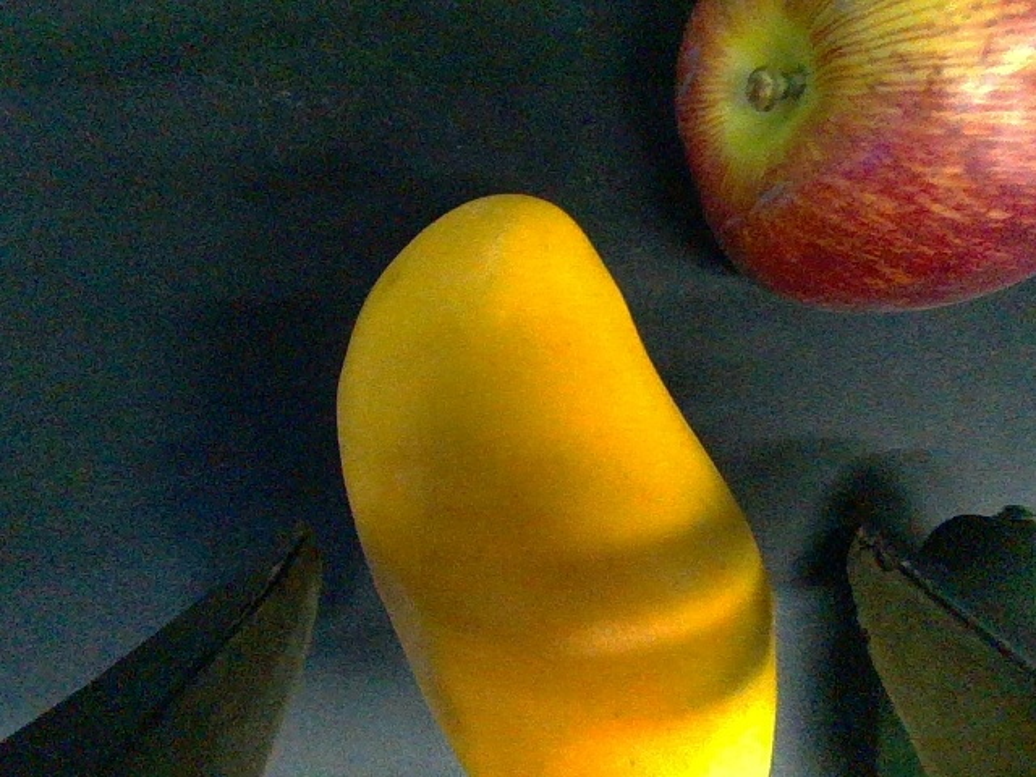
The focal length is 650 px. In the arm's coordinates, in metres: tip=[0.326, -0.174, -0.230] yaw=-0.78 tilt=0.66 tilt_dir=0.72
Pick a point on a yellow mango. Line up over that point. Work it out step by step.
Yellow mango: pixel (551, 518)
Where the gripper would land: (569, 540)
Error right in the image ~ -0.004 m
Error up in the image ~ 0.004 m
Image right, in the arm's axes = (cos(yaw), sin(yaw)) = (cos(-0.78), sin(-0.78)) = (0.711, -0.703)
Image up, in the arm's axes = (-sin(yaw), cos(yaw)) = (0.703, 0.711)
Move = error right * image right + error up * image up = -0.004 * (0.711, -0.703) + 0.004 * (0.703, 0.711) = (0.000, 0.006) m
Target = tip + move = (0.326, -0.174) + (0.000, 0.006) = (0.326, -0.168) m
Distance to move = sqrt(0.000**2 + 0.006**2) = 0.006 m
Already lined up (within 0.02 m)? 0.006 < 0.02, so yes
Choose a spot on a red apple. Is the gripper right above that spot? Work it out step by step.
Red apple: pixel (874, 146)
Where the gripper would land: (569, 540)
Error right in the image ~ 0.036 m
Error up in the image ~ 0.054 m
Image right, in the arm's axes = (cos(yaw), sin(yaw)) = (cos(-0.78), sin(-0.78)) = (0.711, -0.703)
Image up, in the arm's axes = (-sin(yaw), cos(yaw)) = (0.703, 0.711)
Move = error right * image right + error up * image up = 0.036 * (0.711, -0.703) + 0.054 * (0.703, 0.711) = (0.064, 0.013) m
Target = tip + move = (0.326, -0.174) + (0.064, 0.013) = (0.390, -0.161) m
Distance to move = sqrt(0.064**2 + 0.013**2) = 0.065 m
Lined up (within 0.02 m)? 0.065 >= 0.02, so no
